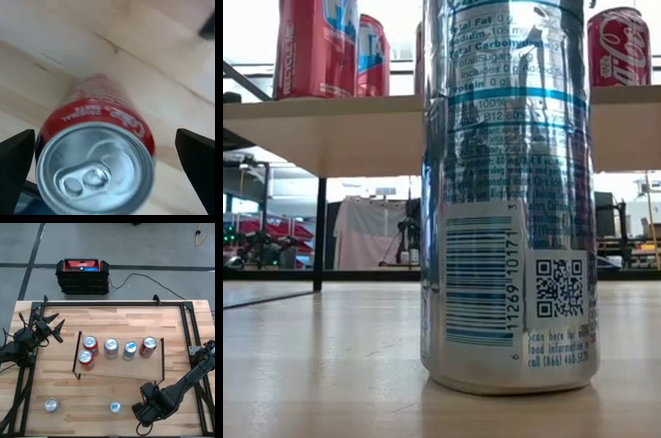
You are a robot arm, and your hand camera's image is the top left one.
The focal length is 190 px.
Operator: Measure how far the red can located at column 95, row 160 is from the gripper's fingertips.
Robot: Close to 1.0 inches.
